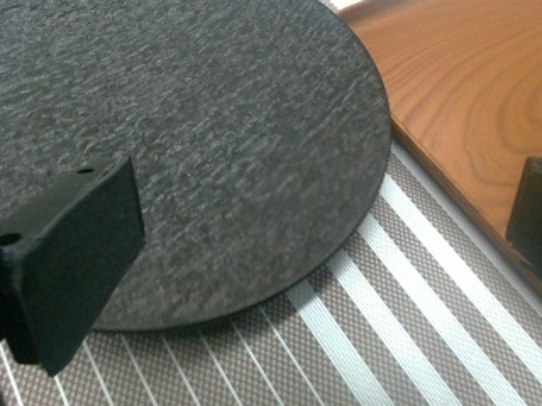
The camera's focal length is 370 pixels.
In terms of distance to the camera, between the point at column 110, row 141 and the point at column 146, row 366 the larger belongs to the point at column 110, row 141.
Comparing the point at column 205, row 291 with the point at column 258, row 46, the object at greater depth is the point at column 258, row 46.
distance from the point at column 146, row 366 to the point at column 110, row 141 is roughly 9.7 cm
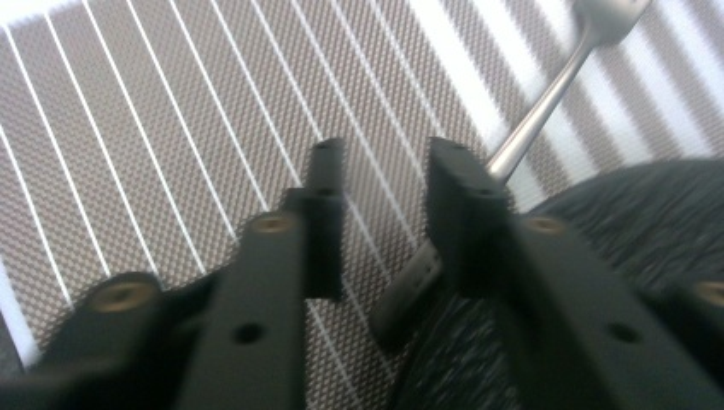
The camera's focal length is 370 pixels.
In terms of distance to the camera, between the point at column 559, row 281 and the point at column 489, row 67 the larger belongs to the point at column 489, row 67.
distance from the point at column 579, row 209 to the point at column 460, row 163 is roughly 4.1 cm
